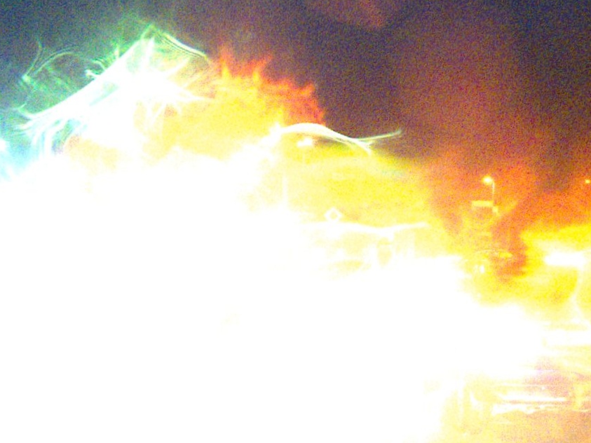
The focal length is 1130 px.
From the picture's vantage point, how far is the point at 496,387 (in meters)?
10.3

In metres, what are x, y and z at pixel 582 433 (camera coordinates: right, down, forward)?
(2.59, 1.82, 10.20)

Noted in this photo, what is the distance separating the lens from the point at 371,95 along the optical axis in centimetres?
5041

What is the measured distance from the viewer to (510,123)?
49262 millimetres

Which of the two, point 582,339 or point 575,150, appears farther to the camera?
point 575,150

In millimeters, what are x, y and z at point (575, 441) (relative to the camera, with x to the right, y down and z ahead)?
(2523, 1892, 10195)

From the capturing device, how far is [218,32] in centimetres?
611

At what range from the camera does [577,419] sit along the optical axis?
1018 centimetres

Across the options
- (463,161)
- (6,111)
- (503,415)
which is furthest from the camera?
(463,161)

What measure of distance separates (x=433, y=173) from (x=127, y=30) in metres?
28.3

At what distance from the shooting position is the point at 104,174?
2389 centimetres

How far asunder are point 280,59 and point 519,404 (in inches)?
1611

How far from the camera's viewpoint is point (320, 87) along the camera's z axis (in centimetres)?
5036

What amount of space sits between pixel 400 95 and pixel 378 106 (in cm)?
107

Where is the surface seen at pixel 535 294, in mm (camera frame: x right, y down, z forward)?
(2179, 634, 10320)

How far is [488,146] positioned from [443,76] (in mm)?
3611

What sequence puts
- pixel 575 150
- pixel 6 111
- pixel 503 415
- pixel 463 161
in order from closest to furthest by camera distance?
pixel 503 415
pixel 6 111
pixel 575 150
pixel 463 161

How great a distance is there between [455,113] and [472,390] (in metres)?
40.6

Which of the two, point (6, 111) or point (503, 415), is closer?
point (503, 415)

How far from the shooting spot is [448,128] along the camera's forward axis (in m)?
50.2

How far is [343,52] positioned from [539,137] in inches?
362

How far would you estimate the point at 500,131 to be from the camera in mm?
48941

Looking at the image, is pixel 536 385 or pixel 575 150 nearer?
pixel 536 385
